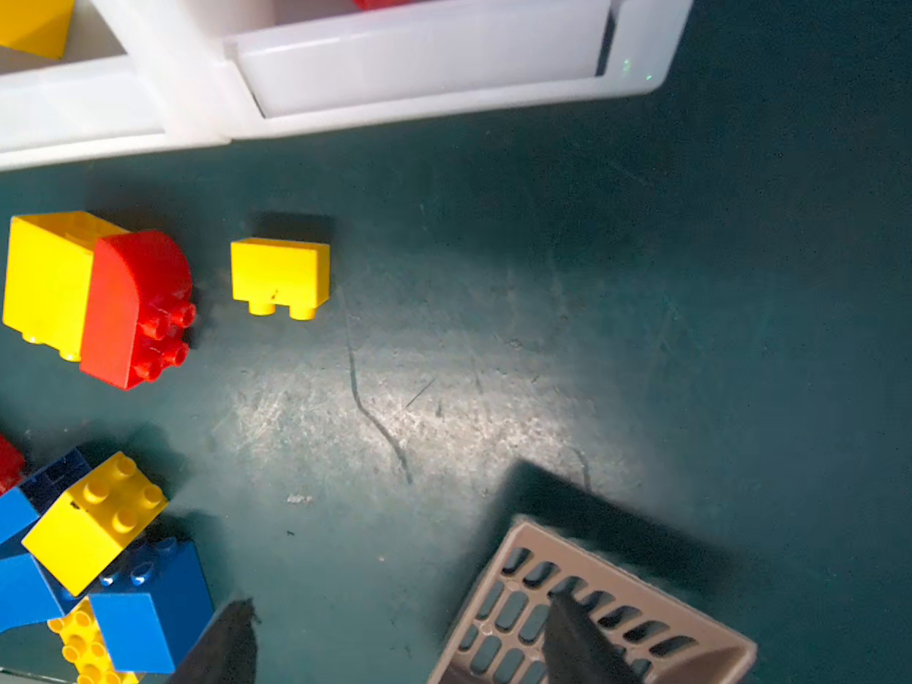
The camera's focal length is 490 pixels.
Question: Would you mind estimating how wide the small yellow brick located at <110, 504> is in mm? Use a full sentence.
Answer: The small yellow brick located at <110, 504> has a width of 31 mm.

